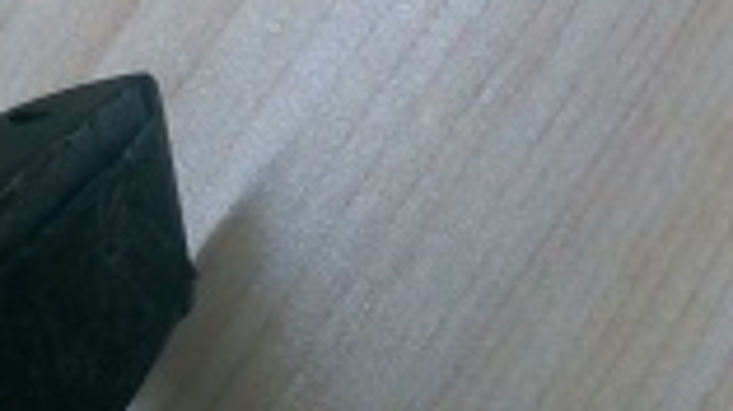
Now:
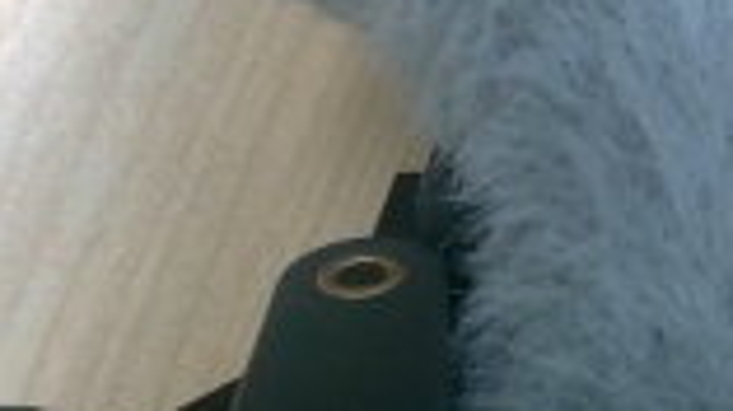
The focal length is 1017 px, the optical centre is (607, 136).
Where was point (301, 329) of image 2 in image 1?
on the gripper
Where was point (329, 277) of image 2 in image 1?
on the gripper
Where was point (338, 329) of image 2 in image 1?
on the gripper
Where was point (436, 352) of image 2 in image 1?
on the gripper
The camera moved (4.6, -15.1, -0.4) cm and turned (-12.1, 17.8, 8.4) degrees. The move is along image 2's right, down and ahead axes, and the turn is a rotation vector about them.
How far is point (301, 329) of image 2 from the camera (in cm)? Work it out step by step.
Match in image 1: it moves with the camera, so can't triangulate
Depth ≈ 7.0 cm
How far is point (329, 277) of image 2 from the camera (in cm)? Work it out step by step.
Match in image 1: it moves with the camera, so can't triangulate
Depth ≈ 7.7 cm
